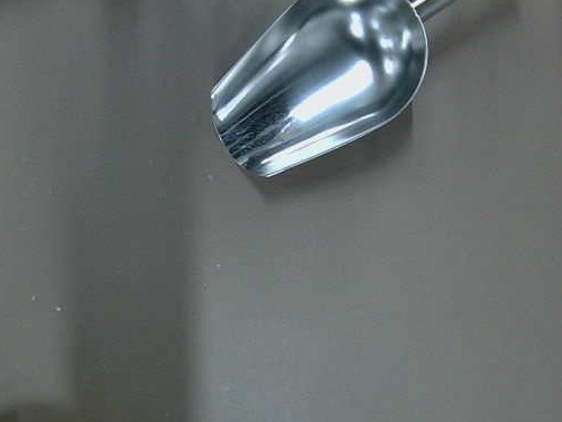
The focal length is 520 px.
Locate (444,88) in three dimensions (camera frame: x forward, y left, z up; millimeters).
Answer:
(368, -115, 86)

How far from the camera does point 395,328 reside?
369mm

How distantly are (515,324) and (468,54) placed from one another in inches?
7.60

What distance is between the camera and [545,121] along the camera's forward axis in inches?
14.52

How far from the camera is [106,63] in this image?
364mm

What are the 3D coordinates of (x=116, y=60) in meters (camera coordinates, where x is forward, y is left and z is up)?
(0.364, 0.117, 0.107)

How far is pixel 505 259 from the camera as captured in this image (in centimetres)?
37.0

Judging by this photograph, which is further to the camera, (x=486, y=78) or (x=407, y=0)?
(x=486, y=78)

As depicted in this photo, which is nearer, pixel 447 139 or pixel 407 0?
pixel 407 0

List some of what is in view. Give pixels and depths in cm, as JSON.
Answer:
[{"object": "metal scoop", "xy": [328, 72], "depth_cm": 34.1}]

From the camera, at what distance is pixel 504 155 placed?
36.9cm

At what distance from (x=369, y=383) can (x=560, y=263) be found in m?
0.159

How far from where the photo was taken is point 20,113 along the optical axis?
36.4 centimetres

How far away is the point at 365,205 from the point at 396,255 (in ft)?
0.136

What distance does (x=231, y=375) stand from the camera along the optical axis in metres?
0.368

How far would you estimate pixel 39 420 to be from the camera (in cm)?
36.7

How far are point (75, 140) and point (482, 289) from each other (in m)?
0.306

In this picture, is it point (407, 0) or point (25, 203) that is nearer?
point (407, 0)
